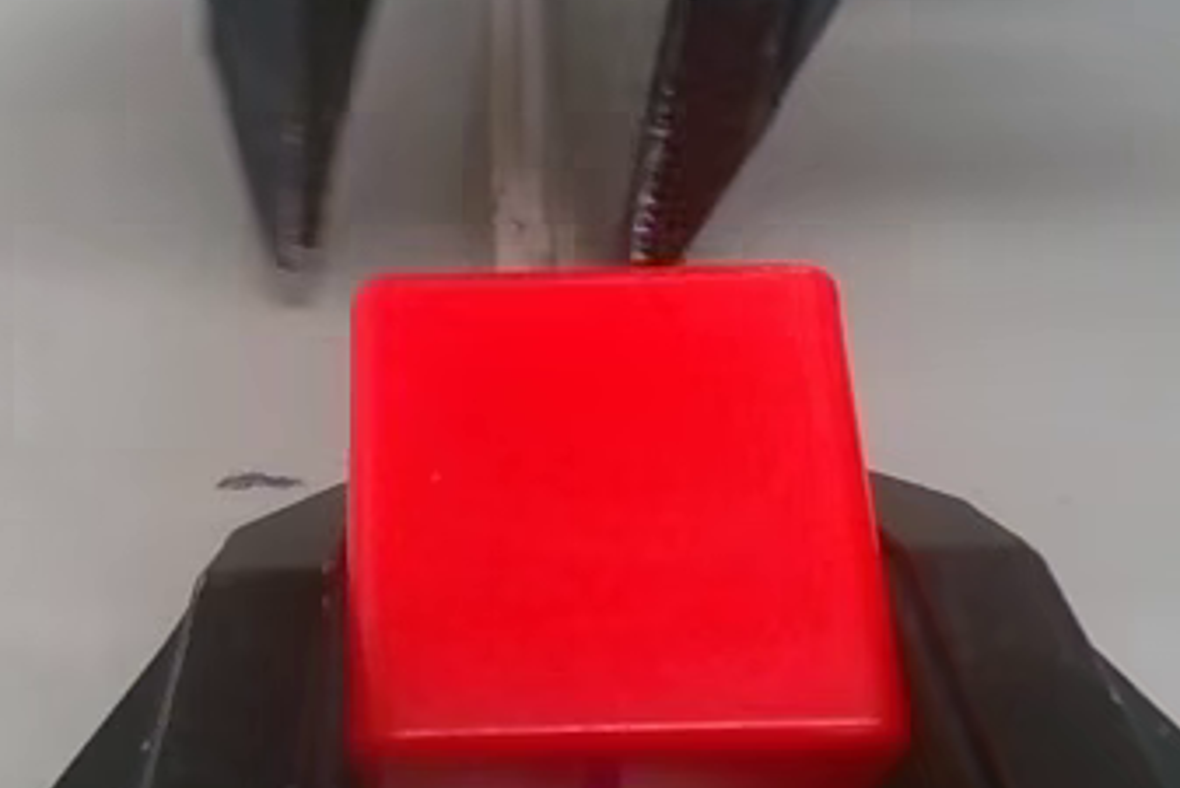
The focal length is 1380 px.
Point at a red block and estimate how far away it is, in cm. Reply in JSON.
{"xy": [614, 569], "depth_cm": 7.4}
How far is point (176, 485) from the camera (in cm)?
10.9
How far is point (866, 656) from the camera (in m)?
0.07
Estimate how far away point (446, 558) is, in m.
0.07
